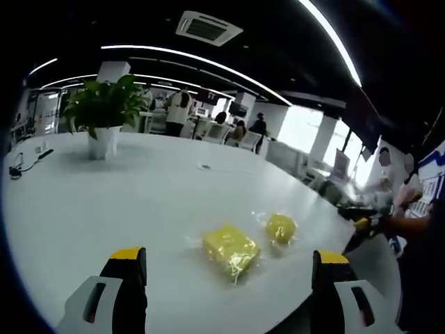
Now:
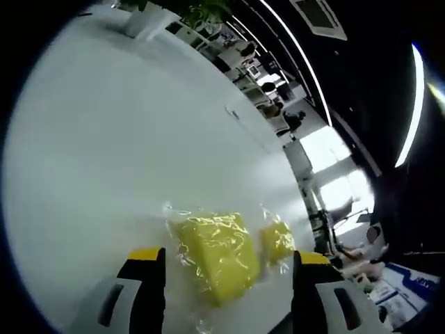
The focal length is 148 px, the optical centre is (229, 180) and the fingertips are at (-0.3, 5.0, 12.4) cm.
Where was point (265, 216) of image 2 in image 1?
[258, 220]
